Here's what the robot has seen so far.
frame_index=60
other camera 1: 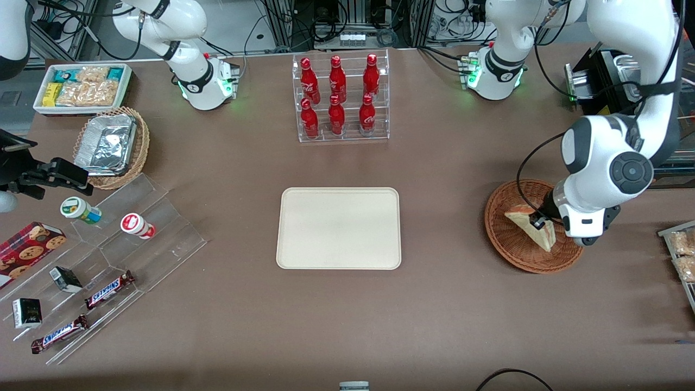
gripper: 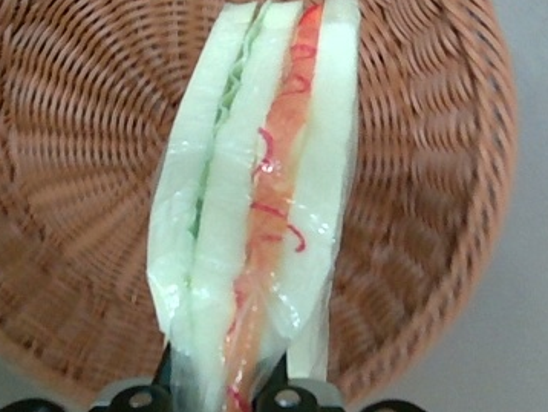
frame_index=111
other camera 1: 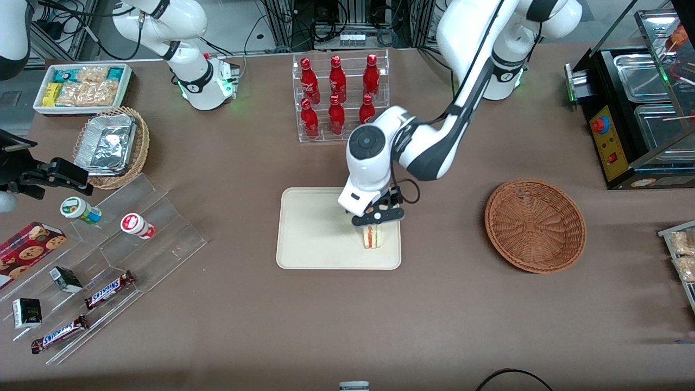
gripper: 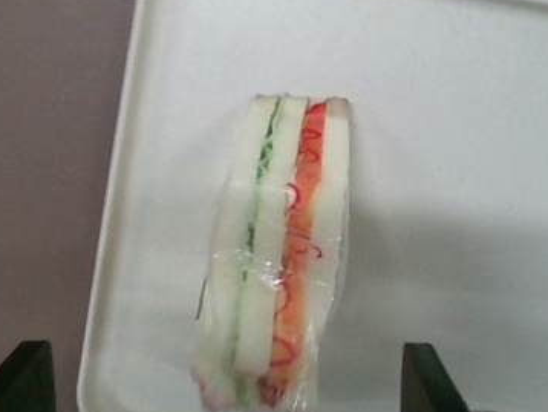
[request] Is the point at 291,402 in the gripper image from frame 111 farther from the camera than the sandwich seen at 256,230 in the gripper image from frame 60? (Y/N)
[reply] Y
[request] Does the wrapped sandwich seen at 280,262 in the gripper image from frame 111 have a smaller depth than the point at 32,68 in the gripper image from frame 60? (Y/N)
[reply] Y
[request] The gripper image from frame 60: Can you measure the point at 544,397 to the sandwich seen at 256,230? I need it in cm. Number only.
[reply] 26.7
